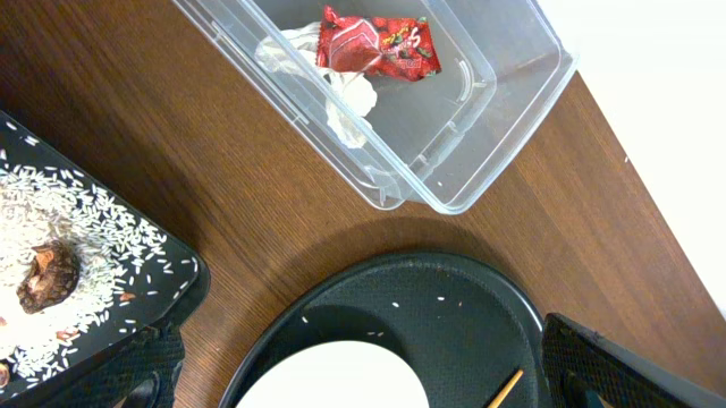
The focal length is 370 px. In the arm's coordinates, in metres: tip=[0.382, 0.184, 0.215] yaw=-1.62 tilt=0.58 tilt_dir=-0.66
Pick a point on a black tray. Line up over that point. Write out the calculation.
Black tray: at (183, 282)
Where the gripper would land: (266, 246)
Gap right in the picture ≈ -0.062 m
Gap up in the picture ≈ -0.026 m
Picture right, in the arm's axes = (cos(yaw), sin(yaw)) = (cos(-1.62), sin(-1.62)) = (-0.049, -0.999)
Picture up, in the arm's axes = (-sin(yaw), cos(yaw)) = (0.999, -0.049)
Move = gap right · picture right + gap up · picture up = -0.062 · (-0.049, -0.999) + (-0.026) · (0.999, -0.049) = (-0.023, 0.063) m
Target = tip + move = (0.382, 0.184) + (-0.023, 0.063) = (0.359, 0.247) m
Distance to move = √((-0.023)² + 0.063²) = 0.067 m
Already lined up (within 0.02 m)? 0.067 ≥ 0.02, so no
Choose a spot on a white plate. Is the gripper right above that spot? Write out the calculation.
White plate: at (348, 374)
Where the gripper would land: (266, 246)
Gap right in the picture ≈ 0.072 m
Gap up in the picture ≈ -0.115 m
Picture right, in the arm's axes = (cos(yaw), sin(yaw)) = (cos(-1.62), sin(-1.62)) = (-0.049, -0.999)
Picture up, in the arm's axes = (-sin(yaw), cos(yaw)) = (0.999, -0.049)
Move = gap right · picture right + gap up · picture up = 0.072 · (-0.049, -0.999) + (-0.115) · (0.999, -0.049) = (-0.118, -0.066) m
Target = tip + move = (0.382, 0.184) + (-0.118, -0.066) = (0.264, 0.118) m
Distance to move = √((-0.118)² + (-0.066)²) = 0.135 m
Lined up (within 0.02 m)? 0.135 ≥ 0.02, so no
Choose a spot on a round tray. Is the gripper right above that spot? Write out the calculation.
Round tray: at (424, 304)
Where the gripper would land: (266, 246)
Gap right in the picture ≈ 0.150 m
Gap up in the picture ≈ -0.060 m
Picture right, in the arm's axes = (cos(yaw), sin(yaw)) = (cos(-1.62), sin(-1.62)) = (-0.049, -0.999)
Picture up, in the arm's axes = (-sin(yaw), cos(yaw)) = (0.999, -0.049)
Move = gap right · picture right + gap up · picture up = 0.150 · (-0.049, -0.999) + (-0.060) · (0.999, -0.049) = (-0.067, -0.147) m
Target = tip + move = (0.382, 0.184) + (-0.067, -0.147) = (0.315, 0.037) m
Distance to move = √((-0.067)² + (-0.147)²) = 0.162 m
Lined up (within 0.02 m)? 0.162 ≥ 0.02, so no
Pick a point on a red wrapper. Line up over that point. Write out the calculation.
Red wrapper: at (377, 45)
Where the gripper would land: (266, 246)
Gap right in the picture ≈ 0.082 m
Gap up in the picture ≈ 0.166 m
Picture right, in the arm's axes = (cos(yaw), sin(yaw)) = (cos(-1.62), sin(-1.62)) = (-0.049, -0.999)
Picture up, in the arm's axes = (-sin(yaw), cos(yaw)) = (0.999, -0.049)
Move = gap right · picture right + gap up · picture up = 0.082 · (-0.049, -0.999) + 0.166 · (0.999, -0.049) = (0.162, -0.090) m
Target = tip + move = (0.382, 0.184) + (0.162, -0.090) = (0.544, 0.094) m
Distance to move = √(0.162² + (-0.090)²) = 0.185 m
Already lined up (within 0.02 m)? 0.185 ≥ 0.02, so no
